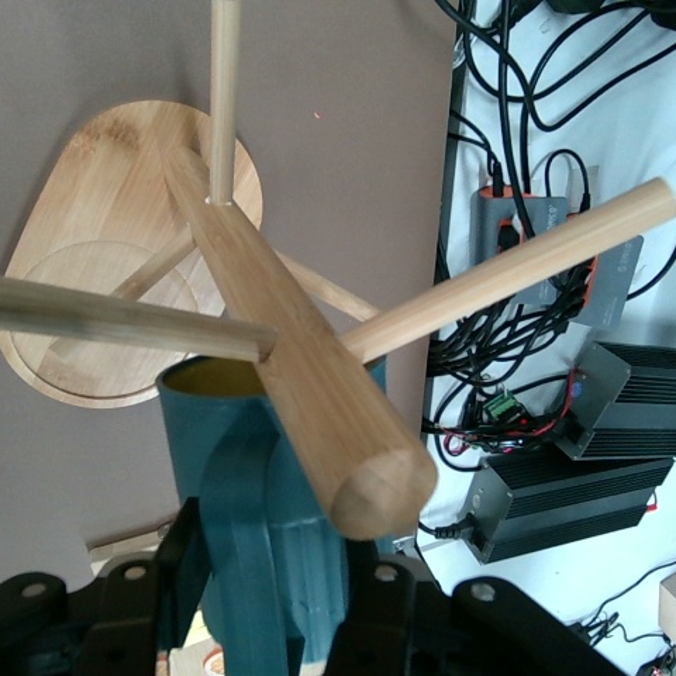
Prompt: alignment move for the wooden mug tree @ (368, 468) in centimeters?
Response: right by 2.2, up by 4.4

